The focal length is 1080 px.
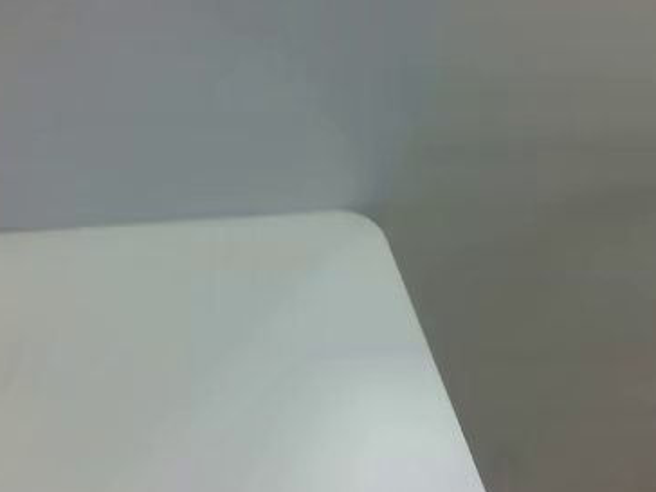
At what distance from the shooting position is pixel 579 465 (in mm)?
1228

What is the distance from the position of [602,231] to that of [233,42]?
436 millimetres

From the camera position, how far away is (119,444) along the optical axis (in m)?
0.57

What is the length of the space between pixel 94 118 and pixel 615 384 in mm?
687

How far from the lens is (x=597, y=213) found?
35.38 inches

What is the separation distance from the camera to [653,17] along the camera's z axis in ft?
2.45

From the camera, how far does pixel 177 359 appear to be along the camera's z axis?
2.034 feet

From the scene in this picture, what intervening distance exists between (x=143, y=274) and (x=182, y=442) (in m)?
0.13

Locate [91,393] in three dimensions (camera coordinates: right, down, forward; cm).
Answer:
(-12.9, 8.1, 59.5)

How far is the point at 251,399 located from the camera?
60.6cm

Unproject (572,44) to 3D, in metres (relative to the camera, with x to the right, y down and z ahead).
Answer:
(0.168, -0.139, 0.749)

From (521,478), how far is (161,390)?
2.329ft

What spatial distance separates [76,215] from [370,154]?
0.620 feet

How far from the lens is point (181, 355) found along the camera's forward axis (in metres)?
0.62

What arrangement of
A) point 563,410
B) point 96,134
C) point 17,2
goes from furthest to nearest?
point 563,410
point 96,134
point 17,2

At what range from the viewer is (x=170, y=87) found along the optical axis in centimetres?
61.3

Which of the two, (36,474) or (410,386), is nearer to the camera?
(36,474)

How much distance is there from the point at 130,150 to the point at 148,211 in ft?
0.18

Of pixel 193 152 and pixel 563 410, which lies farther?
pixel 563 410

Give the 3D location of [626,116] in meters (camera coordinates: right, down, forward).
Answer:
(0.223, -0.097, 0.817)

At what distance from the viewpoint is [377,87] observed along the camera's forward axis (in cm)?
65.1

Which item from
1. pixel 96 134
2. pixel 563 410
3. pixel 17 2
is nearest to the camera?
pixel 17 2
